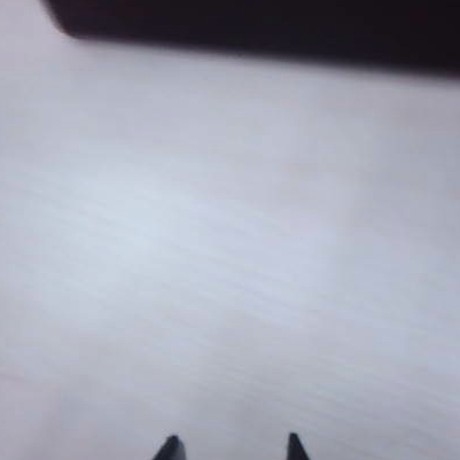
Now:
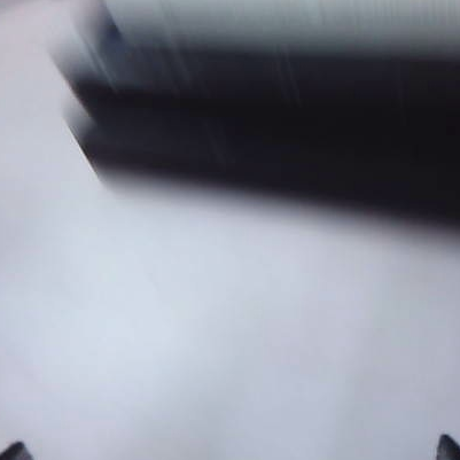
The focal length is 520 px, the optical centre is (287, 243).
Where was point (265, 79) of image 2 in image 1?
out of view
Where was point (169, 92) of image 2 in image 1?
out of view
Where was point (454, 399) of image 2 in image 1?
[442, 228]
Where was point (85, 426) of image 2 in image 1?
[56, 276]
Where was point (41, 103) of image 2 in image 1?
out of view
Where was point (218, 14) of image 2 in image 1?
out of view
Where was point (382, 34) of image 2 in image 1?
out of view
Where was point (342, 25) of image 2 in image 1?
out of view
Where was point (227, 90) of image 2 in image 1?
out of view
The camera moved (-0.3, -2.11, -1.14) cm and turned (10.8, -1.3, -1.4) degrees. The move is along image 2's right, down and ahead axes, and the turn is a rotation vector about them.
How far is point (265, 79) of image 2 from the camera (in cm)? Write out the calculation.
Match in image 1: out of view, so can't triangulate
Depth ≈ 17.6 cm
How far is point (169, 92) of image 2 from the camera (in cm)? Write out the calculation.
Match in image 1: out of view, so can't triangulate
Depth ≈ 18.9 cm
